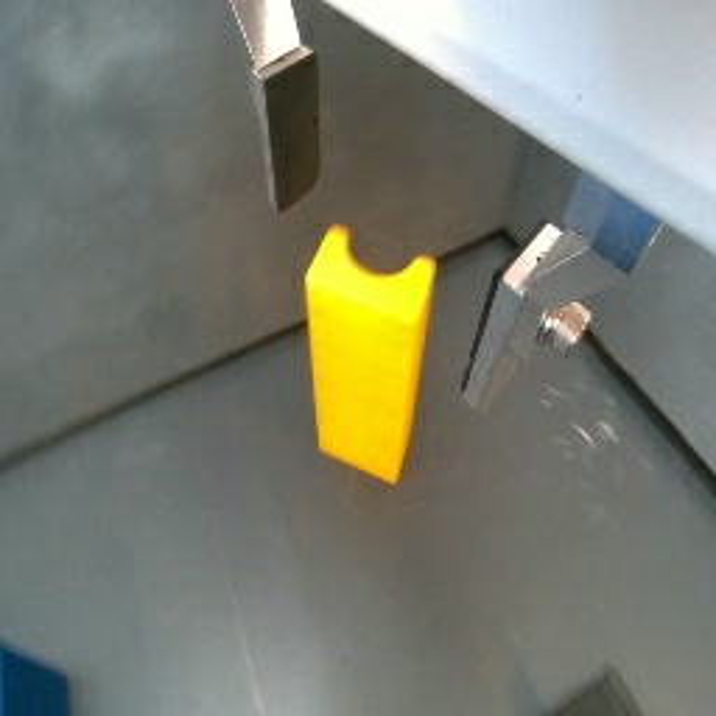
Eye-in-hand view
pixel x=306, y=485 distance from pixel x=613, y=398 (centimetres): 19.4
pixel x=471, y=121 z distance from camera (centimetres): 31.2
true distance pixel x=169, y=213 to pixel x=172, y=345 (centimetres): 5.9
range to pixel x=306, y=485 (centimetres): 24.4
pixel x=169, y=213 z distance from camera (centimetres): 25.8
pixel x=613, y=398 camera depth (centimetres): 27.1
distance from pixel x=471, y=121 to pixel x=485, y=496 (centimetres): 19.8
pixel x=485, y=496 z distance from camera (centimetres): 24.0
